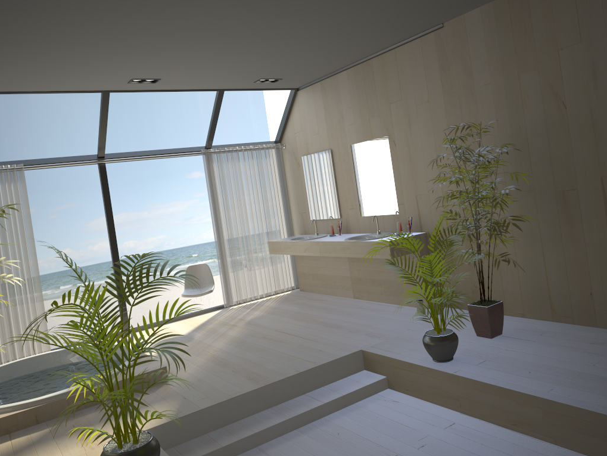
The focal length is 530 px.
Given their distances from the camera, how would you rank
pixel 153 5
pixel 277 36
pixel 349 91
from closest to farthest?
1. pixel 153 5
2. pixel 277 36
3. pixel 349 91

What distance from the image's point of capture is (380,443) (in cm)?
341

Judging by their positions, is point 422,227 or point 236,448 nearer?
point 236,448

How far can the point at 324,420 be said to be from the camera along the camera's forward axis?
385cm

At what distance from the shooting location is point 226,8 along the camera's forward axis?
3.69 meters

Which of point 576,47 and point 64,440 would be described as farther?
point 576,47

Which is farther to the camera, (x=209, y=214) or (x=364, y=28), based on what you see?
(x=209, y=214)

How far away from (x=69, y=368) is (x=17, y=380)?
450 millimetres

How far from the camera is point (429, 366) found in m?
3.85

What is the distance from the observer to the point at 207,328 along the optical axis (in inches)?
238

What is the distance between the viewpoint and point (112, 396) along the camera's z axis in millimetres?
2599

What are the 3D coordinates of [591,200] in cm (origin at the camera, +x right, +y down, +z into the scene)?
(220, -21, 402)

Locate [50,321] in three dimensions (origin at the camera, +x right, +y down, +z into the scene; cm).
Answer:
(-721, 266, 1525)

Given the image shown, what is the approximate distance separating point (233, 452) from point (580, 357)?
240cm

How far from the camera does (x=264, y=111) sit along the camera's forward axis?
1746cm

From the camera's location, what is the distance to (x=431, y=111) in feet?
16.9

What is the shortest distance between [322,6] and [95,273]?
545 inches

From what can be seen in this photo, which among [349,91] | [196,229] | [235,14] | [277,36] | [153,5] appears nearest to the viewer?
[153,5]

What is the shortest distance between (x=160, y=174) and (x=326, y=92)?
36.7 ft

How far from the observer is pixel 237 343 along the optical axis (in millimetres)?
5244

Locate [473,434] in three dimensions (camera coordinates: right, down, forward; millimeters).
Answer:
(1054, 1276, 3345)

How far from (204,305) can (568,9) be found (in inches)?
583

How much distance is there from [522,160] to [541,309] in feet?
4.17
